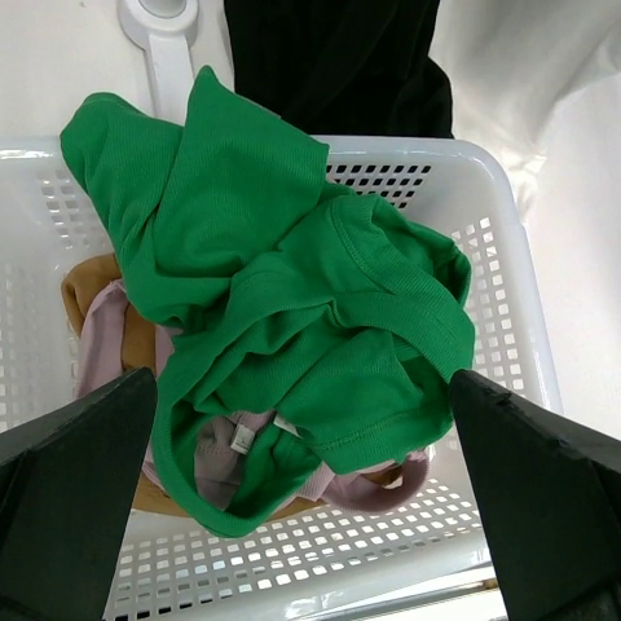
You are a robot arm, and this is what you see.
<question>Is the white garment at pixel column 514, row 57 rightward of where the gripper currently is? Yes or no?</question>
<answer>yes</answer>
<question>Fingertips to the white basket at pixel column 8, row 220, what's the distance (centimeters)? A rough figure will do.</question>
<answer>approx. 24 centimetres</answer>
<question>gripper axis vs the black garment at pixel column 342, row 67: inside 2 centimetres? Yes or no?</question>
<answer>no</answer>
<question>From the tips of the fingers, how far forward along the approach axis is the white garment at pixel column 514, row 57 (centimeters)? A rough figure will do.</question>
<answer>approx. 37 centimetres</answer>
<question>The green garment at pixel column 316, row 303 within 30 centimetres of the fingers' ends? Yes or no?</question>
<answer>yes</answer>
<question>How far ahead of the fingertips is the black garment at pixel column 342, row 67, measured along the gripper's pointing direction (centimeters)? A rough figure will do.</question>
<answer>approx. 27 centimetres</answer>
